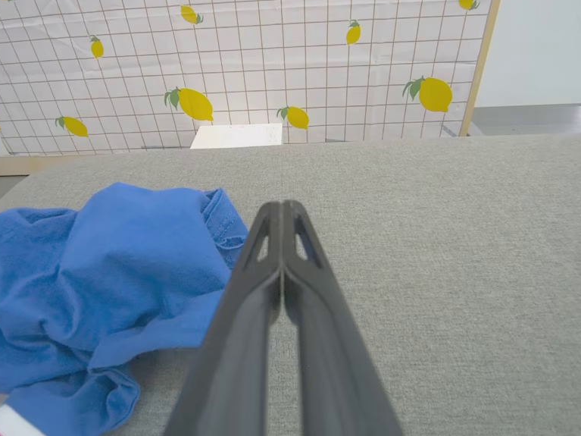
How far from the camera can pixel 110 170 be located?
1.373 feet

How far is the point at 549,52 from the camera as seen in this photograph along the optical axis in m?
1.014

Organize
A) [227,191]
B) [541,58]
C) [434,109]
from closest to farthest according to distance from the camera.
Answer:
[227,191]
[434,109]
[541,58]

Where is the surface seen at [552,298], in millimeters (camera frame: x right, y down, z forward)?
(173, 53, 255)

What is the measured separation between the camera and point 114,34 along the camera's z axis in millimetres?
790

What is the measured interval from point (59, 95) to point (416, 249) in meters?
0.977

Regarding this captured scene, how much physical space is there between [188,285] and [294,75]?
0.773m

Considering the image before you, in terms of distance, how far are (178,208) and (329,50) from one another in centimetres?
74.6

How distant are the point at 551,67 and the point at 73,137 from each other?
1367 mm

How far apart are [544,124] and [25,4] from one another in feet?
4.783

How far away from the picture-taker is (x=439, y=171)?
37.5cm

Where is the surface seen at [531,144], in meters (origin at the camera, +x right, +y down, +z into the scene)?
(0.273, -0.084, 0.425)

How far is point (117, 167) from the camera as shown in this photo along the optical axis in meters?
0.423

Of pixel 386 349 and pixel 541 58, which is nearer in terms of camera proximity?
pixel 386 349

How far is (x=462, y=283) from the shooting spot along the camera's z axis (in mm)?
266

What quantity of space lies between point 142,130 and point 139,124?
0.057 ft

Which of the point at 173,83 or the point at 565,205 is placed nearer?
the point at 565,205

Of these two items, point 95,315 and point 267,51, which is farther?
point 267,51

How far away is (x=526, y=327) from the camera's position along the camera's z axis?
23.9cm

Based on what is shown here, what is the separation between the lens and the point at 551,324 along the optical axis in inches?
9.47

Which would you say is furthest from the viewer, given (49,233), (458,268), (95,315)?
(458,268)

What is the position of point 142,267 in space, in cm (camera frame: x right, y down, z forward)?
(-7.8, 2.5, 19.0)

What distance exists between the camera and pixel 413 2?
0.761 m
